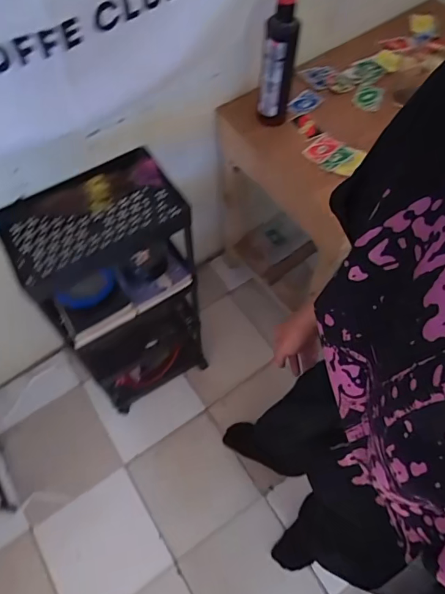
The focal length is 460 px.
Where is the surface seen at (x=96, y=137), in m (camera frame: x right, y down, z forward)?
(-0.268, -0.340, 0.946)

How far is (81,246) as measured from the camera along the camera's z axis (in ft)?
2.67

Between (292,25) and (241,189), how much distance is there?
0.48 meters

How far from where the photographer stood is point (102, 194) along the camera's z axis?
0.84 metres

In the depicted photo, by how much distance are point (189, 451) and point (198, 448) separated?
0.03 metres

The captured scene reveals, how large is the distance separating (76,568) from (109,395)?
1.472ft

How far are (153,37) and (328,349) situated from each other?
25.78 inches

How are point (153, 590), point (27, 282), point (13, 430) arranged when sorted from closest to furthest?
point (27, 282)
point (153, 590)
point (13, 430)

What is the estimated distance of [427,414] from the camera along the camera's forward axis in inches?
11.07

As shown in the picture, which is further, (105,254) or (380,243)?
(105,254)

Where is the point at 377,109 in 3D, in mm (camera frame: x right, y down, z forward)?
(375, -455, 1089)

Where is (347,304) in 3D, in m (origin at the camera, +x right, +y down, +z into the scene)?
(0.102, 0.005, 0.378)

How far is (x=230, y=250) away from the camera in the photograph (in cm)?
159.7

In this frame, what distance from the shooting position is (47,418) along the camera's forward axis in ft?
4.79

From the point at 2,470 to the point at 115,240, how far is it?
907 millimetres

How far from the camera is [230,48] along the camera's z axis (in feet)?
3.17

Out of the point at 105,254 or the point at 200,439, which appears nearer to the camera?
the point at 105,254

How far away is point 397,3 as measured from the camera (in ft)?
3.78

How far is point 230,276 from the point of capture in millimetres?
1626

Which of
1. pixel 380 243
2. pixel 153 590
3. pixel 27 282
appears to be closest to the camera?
pixel 380 243

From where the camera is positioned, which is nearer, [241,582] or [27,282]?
[27,282]

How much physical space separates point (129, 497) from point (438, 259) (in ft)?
4.21

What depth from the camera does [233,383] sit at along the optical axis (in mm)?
1503
